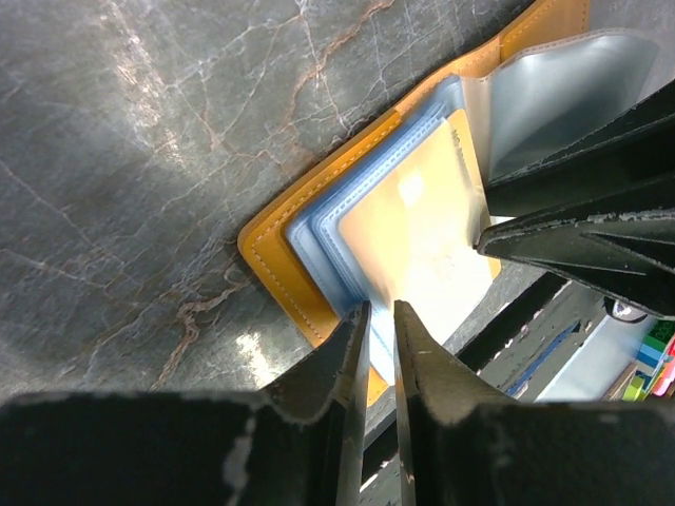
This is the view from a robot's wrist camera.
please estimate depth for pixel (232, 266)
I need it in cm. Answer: It's about 11.8 centimetres away.
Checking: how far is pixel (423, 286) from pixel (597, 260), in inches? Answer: approx 2.6 inches
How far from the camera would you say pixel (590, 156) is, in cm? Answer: 14.3 centimetres, roughly.
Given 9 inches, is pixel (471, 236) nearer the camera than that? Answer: yep
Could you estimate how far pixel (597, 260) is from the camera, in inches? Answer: Roughly 6.2 inches from the viewpoint.
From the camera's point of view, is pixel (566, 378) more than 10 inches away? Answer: yep
